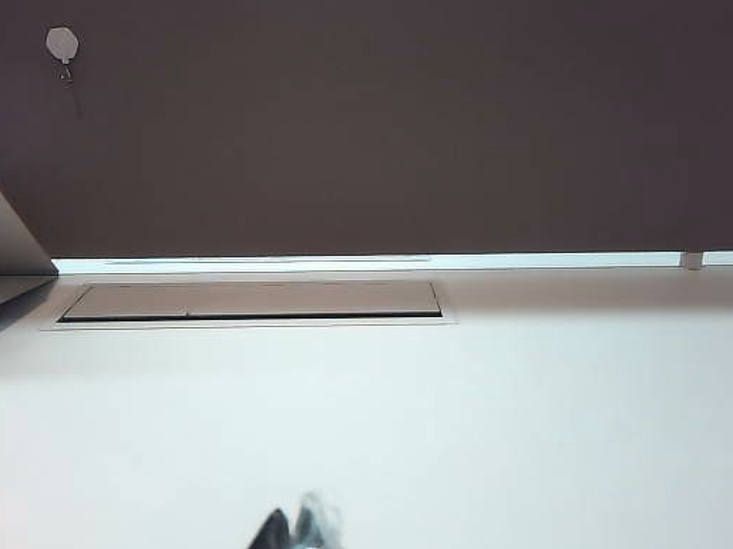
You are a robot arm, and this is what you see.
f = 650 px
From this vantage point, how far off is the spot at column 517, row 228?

0.743m

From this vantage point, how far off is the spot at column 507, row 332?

0.602m

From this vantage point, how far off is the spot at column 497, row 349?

0.568m

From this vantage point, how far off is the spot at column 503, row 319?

0.627m

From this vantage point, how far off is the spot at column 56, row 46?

0.647m

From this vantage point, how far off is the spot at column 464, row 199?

0.727m

